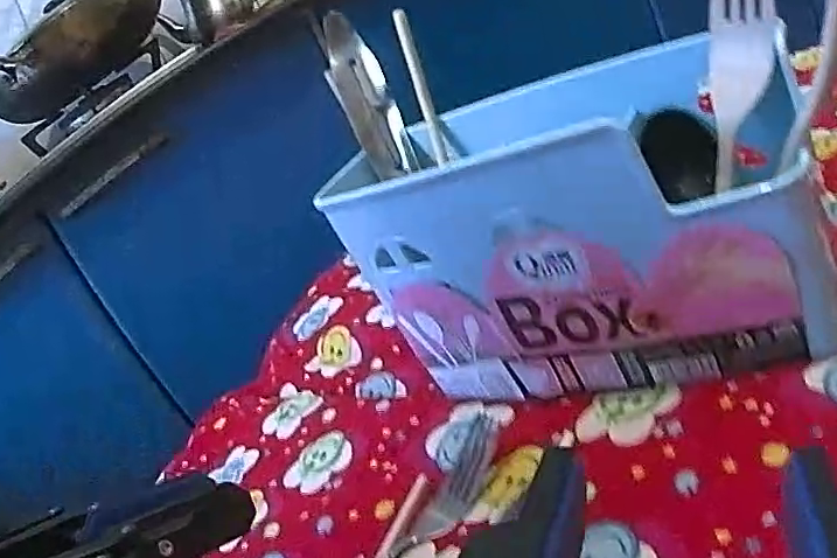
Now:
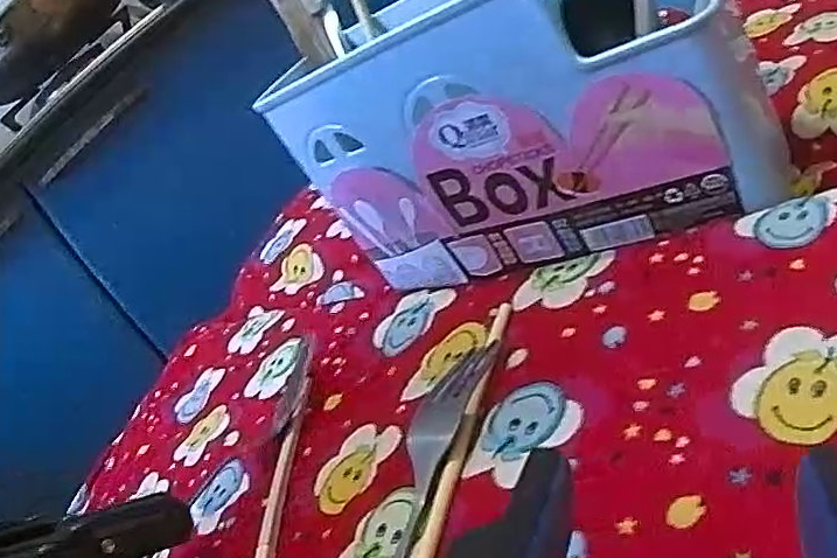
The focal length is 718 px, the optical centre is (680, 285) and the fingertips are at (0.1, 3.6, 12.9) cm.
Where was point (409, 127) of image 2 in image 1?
[484, 252]
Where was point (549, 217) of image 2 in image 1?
[617, 350]
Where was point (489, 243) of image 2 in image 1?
[552, 366]
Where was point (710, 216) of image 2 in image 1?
[778, 361]
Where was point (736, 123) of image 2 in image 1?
[812, 278]
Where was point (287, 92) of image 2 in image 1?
[354, 198]
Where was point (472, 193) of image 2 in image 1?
[541, 320]
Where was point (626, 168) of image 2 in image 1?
[701, 313]
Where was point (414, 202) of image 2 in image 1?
[479, 321]
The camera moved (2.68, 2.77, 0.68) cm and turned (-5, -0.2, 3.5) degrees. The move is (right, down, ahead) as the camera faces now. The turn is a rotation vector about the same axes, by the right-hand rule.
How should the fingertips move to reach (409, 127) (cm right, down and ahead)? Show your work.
In image 1: (484, 252)
Lens distortion: too large to triangulate
Depth ≈ 24.2 cm
Right of the camera ≈ -9.8 cm
Down from the camera ≈ -5.7 cm
Offset = (right, down, depth) - fingertips = (-9.8, -5.7, 24.2) - (0.1, 3.6, 12.9) = (-9.9, -9.3, 11.3) cm
Between the fingers? no
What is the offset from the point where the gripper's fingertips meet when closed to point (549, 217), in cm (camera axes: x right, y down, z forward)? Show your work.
In image 1: (617, 350)
Lens distortion: small
Without the rotation = (617, 350) rotated by (5, 0.2, -3.5) degrees = (622, 291)
Shift in y = 291 - 217 = 74 px
Pixels from centre = 291 - 285 = 6 px
Depth = (focal length * move down - pixels from centre * move ahead) / shift = (718 * 2.77 - 6 * 0.68) / 74 = (1988.86 - 4.08) / 74 = 1984.78 / 74 = 26.8 cm
Right of the camera = (x - centre x) * depth / focal length = (549 - 680) * 26.8 / 718 = -4.9 cm
Down from the camera = (y - centre y) * depth / focal length = (217 - 285) * 26.8 / 718 = -2.5 cm
Offset = (right, down, depth) - fingertips = (-4.9, -2.5, 26.8) - (0.1, 3.6, 12.9) = (-5.0, -6.1, 13.9) cm
Between the fingers? no
